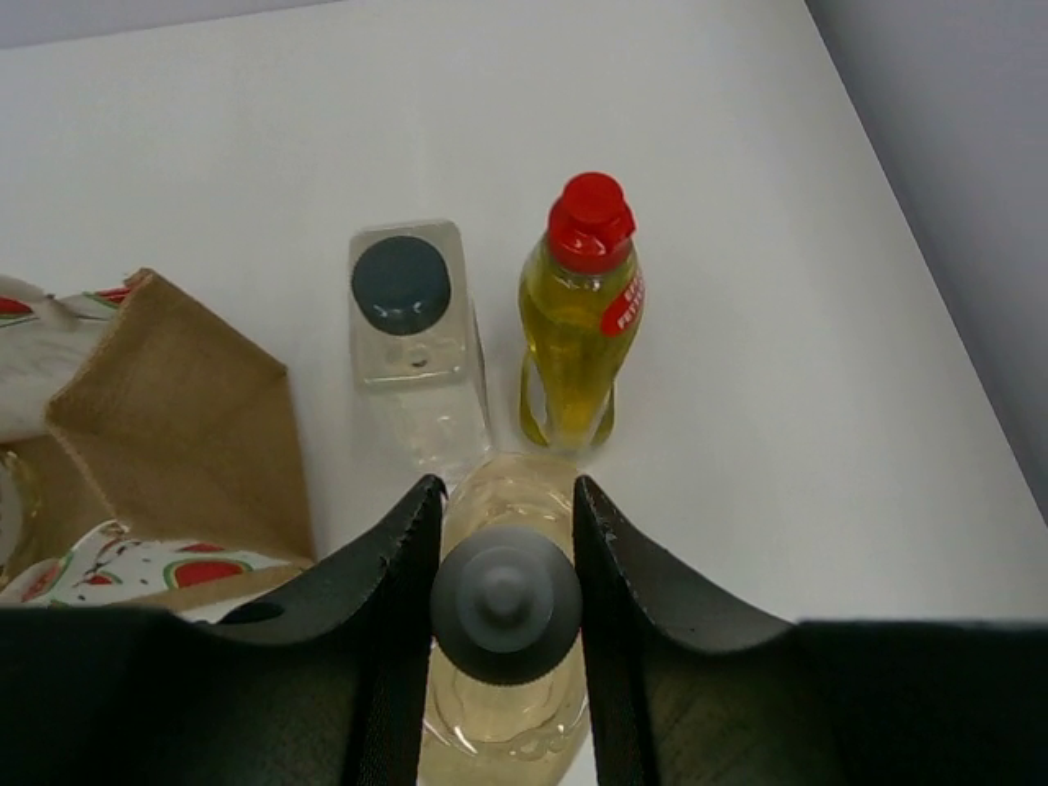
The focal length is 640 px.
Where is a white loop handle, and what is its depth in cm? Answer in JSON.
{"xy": [45, 307], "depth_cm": 25.8}
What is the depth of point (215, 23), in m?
0.525
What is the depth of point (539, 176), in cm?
46.4
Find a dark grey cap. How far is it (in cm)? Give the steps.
Pixel: (402, 282)
Opposite edges: (360, 309), (444, 260)
Size in pixels = sqrt((444 - 360)^2 + (309 - 260)^2) = 97 px
Actual size: about 3.5 cm
Depth = focal length * actual size / size in pixels = 640 * 3.5 / 97 = 23.1 cm
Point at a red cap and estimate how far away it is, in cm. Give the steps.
Pixel: (591, 220)
Opposite edges: (582, 271), (601, 174)
Size in pixels = sqrt((601 - 582)^2 + (271 - 174)^2) = 99 px
Actual size: about 3.3 cm
Depth = focal length * actual size / size in pixels = 640 * 3.3 / 99 = 21.3 cm
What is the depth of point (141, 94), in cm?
49.9
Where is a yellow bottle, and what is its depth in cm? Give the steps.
Pixel: (580, 279)
Opposite edges: (521, 312), (641, 312)
Size in pixels = 641 - 521 = 120 px
Actual size: about 4.7 cm
Depth = focal length * actual size / size in pixels = 640 * 4.7 / 120 = 25.1 cm
